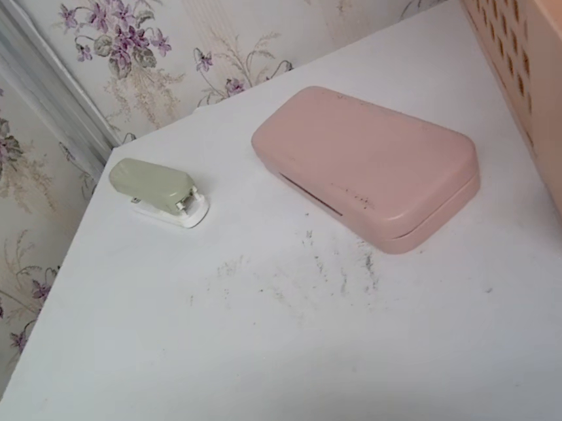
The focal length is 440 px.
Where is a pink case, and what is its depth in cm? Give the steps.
Location: (386, 170)
Edges: (329, 211), (401, 113)
Span in the image = √((401 - 329)² + (211 - 113)²) = 122 px
True span ≈ 7.1 cm
Depth = focal length · true span / span in the image = 440 · 7.1 / 122 = 25.6 cm
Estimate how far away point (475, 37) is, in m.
0.33
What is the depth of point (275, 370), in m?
0.24
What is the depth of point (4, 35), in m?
0.46
